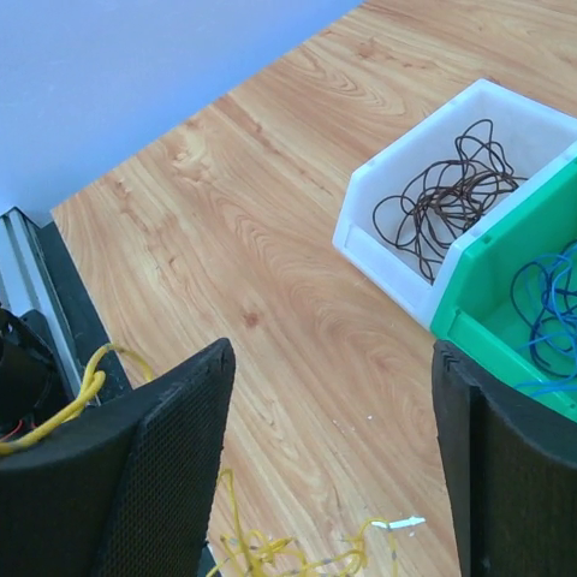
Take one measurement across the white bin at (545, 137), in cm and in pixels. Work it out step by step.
Real span ≈ 18.4 cm
Edge pixels: (368, 276), (525, 99)
Span in pixels = √((525 - 368)² + (276 - 99)²) = 237 px
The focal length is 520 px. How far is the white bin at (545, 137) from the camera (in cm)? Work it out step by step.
Depth = focal length × real span / span in pixels = 520 × 18.4 / 237 = 40.4 cm
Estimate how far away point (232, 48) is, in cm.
69.0
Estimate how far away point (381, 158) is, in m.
0.407
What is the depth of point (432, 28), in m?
0.641
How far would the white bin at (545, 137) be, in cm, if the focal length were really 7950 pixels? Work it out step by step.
Depth = focal length × real span / span in pixels = 7950 × 18.4 / 237 = 617.2 cm
